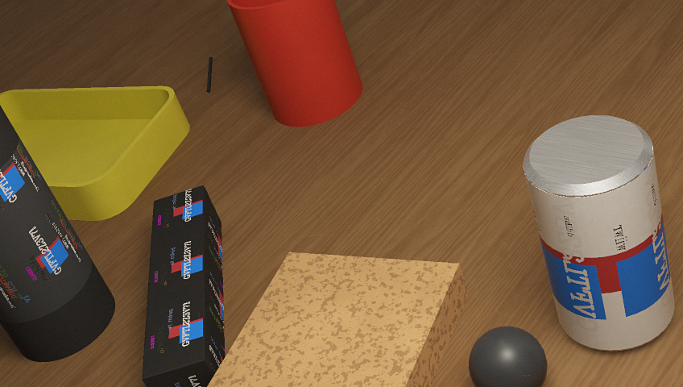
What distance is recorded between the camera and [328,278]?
25.45 inches

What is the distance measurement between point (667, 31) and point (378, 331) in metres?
0.380

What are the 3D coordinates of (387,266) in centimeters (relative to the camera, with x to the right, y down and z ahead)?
(2.9, 4.6, 63.9)

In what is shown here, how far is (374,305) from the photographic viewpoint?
61.4cm

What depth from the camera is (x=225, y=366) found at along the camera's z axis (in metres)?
0.611

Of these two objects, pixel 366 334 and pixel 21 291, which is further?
pixel 21 291

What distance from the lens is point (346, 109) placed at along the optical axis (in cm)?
85.4

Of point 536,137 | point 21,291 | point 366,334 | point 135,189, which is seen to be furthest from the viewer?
point 135,189

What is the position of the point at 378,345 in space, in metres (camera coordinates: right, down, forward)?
(0.022, 0.088, 0.587)

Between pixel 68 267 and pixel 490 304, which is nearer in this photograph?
pixel 490 304

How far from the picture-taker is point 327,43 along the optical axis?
819mm

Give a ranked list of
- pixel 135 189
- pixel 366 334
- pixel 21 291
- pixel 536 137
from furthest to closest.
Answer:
pixel 135 189 → pixel 536 137 → pixel 21 291 → pixel 366 334

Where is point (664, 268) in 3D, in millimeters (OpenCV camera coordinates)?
(174, 41, 546)

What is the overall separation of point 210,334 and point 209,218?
125 millimetres

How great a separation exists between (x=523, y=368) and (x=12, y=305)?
347 mm

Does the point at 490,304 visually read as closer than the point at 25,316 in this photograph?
Yes

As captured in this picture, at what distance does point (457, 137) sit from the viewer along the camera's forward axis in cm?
77.7

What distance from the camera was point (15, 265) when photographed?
65.9 centimetres

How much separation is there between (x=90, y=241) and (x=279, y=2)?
0.244 meters

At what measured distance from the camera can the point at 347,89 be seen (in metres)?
0.849

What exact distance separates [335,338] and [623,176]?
0.200 metres

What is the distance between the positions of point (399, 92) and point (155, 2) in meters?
0.425

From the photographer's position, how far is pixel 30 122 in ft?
3.300
